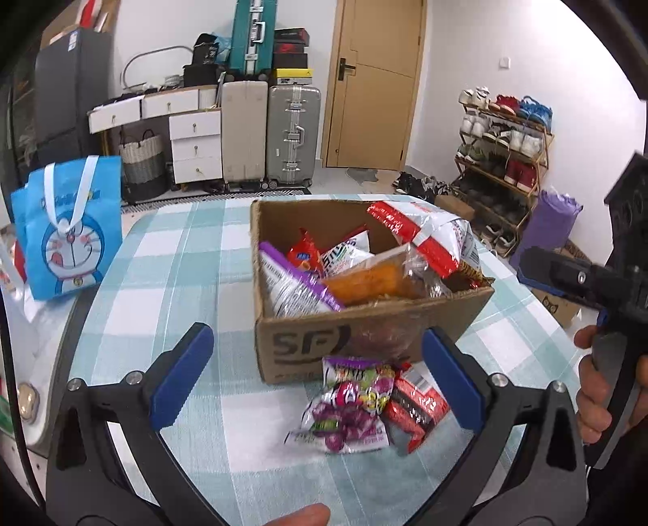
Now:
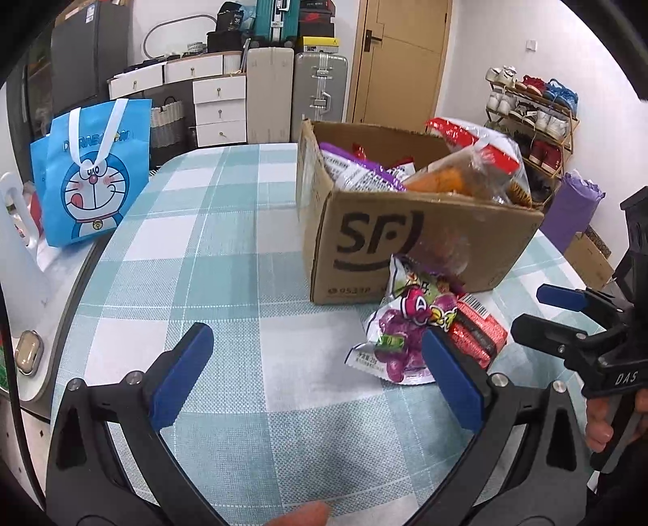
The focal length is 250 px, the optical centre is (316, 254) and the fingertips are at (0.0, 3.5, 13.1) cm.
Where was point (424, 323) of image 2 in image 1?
[357, 408]
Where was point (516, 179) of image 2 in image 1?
[464, 259]
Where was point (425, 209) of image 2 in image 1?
[351, 322]
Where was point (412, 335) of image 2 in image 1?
[347, 416]
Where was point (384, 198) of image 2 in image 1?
[308, 321]
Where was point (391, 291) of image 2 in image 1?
[325, 384]
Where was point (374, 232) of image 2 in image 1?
[304, 342]
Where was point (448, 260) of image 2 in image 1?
[386, 346]
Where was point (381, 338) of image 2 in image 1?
[314, 424]
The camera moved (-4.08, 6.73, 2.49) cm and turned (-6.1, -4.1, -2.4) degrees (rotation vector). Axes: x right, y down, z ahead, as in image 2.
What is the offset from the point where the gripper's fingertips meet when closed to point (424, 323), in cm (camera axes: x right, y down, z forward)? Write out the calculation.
Match in image 1: (357, 408)
Lens distortion: too large to triangulate
Depth ~ 18.2 cm
Right of the camera ~ 8.7 cm
Down from the camera ~ 5.6 cm
From the fingertips = (right, down, depth) - fingertips = (8.7, 5.6, 18.2) - (0.0, 3.5, 13.1) = (8.7, 2.1, 5.1) cm
Between the fingers? no
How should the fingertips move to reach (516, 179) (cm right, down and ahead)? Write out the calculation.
Match in image 1: (464, 259)
Lens distortion: too large to triangulate
Depth ~ 18.9 cm
Right of the camera ~ 20.7 cm
Down from the camera ~ -7.7 cm
From the fingertips = (right, down, depth) - fingertips = (20.7, -7.7, 18.9) - (0.0, 3.5, 13.1) = (20.7, -11.2, 5.8) cm
Between the fingers? no
